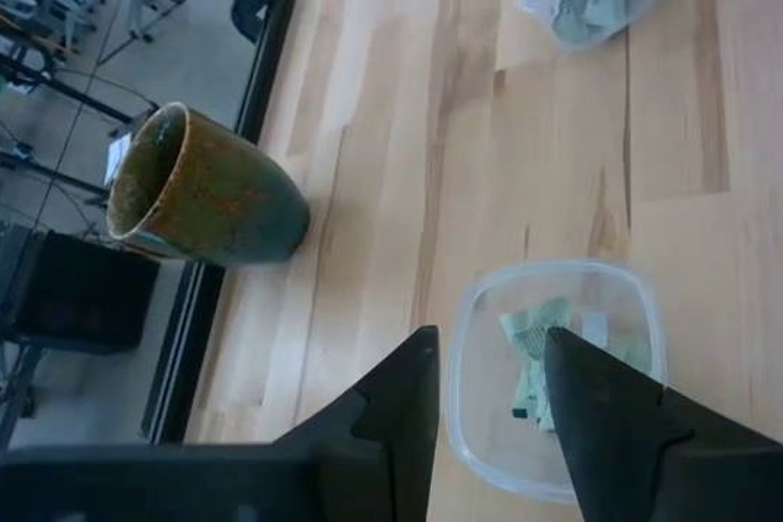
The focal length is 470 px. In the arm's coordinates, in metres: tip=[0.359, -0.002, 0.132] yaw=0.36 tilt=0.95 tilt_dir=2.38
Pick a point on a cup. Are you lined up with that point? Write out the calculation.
Cup: pixel (206, 203)
Where the gripper would land if lowered vertically: (621, 419)
Gap right in the picture ≈ -0.212 m
Gap up in the picture ≈ 0.136 m
Picture right, in the arm's axes = (cos(yaw), sin(yaw)) = (cos(0.36), sin(0.36)) = (0.936, 0.352)
Picture up, in the arm's axes = (-sin(yaw), cos(yaw)) = (-0.352, 0.936)
Move = gap right × picture right + gap up × picture up = -0.212 × (0.936, 0.352) + 0.136 × (-0.352, 0.936) = (-0.246, 0.053) m
Target = tip + move = (0.359, -0.002) + (-0.246, 0.053) = (0.113, 0.051) m
Length of the move = √((-0.246)² + 0.053²) = 0.252 m
Lined up (within 0.02 m)? 0.252 ≥ 0.02, so no
